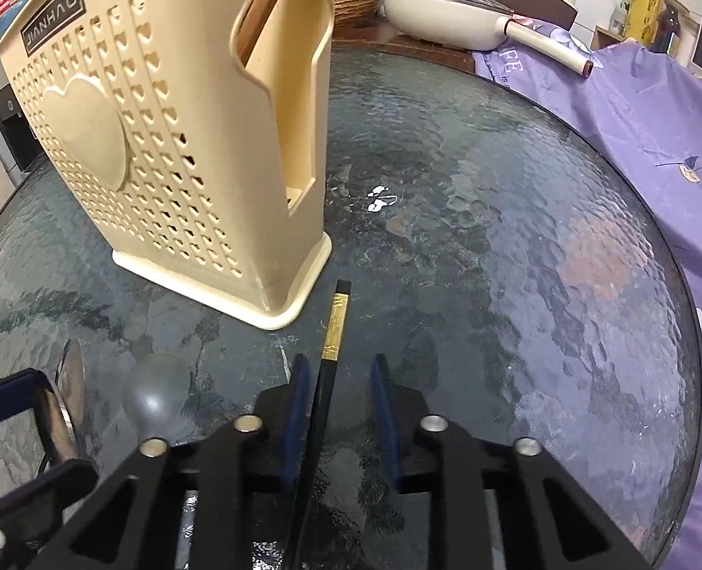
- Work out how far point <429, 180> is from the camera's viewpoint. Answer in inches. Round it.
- Approximately 8 in.
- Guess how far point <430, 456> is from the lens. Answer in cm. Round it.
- Close to 7 cm.
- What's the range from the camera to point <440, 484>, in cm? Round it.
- It's 6 cm away.
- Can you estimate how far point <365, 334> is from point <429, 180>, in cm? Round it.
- approx 13 cm
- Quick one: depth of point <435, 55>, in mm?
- The camera is 467 mm from point <435, 55>.
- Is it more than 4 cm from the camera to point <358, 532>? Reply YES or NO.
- YES.
